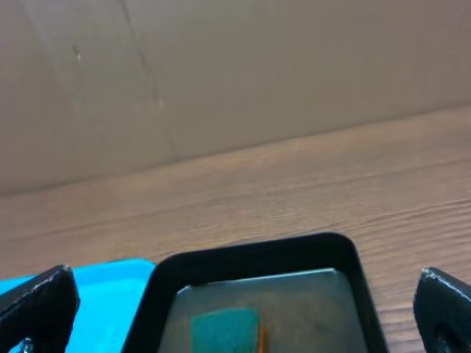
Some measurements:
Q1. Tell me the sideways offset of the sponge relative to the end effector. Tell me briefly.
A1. 14 millimeters left, roughly.

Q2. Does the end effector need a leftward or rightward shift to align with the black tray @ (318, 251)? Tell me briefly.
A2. Pretty sure it's right.

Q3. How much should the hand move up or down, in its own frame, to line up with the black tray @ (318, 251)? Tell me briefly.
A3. Shift 148 millimeters down.

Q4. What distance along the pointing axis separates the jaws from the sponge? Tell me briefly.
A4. 120 millimeters forward.

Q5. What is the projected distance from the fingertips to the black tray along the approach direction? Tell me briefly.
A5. 193 millimeters more.

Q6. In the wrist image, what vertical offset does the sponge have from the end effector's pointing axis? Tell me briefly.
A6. Offset is 165 millimeters down.

